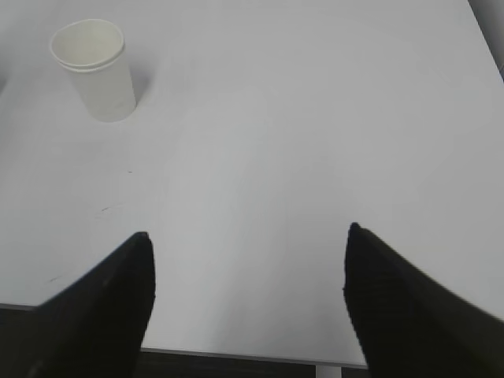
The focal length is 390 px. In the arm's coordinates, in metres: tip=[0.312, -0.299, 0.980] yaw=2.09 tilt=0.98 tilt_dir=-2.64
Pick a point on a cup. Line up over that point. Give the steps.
Cup: pixel (93, 68)
Spot straight below the gripper: (239, 352)
Offset right in the picture ≈ -0.141 m
Offset up in the picture ≈ 0.242 m
Picture right, in the arm's axes = (cos(yaw), sin(yaw)) = (cos(2.09), sin(2.09)) = (-0.496, 0.868)
Picture up, in the arm's axes = (-sin(yaw), cos(yaw)) = (-0.868, -0.496)
Move = offset right × picture right + offset up × picture up = -0.141 × (-0.496, 0.868) + 0.242 × (-0.868, -0.496) = (-0.140, -0.242) m
New position = tip + move = (0.312, -0.299) + (-0.140, -0.242) = (0.172, -0.541) m
Distance to move = √((-0.140)² + (-0.242)²) = 0.280 m
Lined up to begin with (within 0.02 m)? 0.280 ≥ 0.02, so no
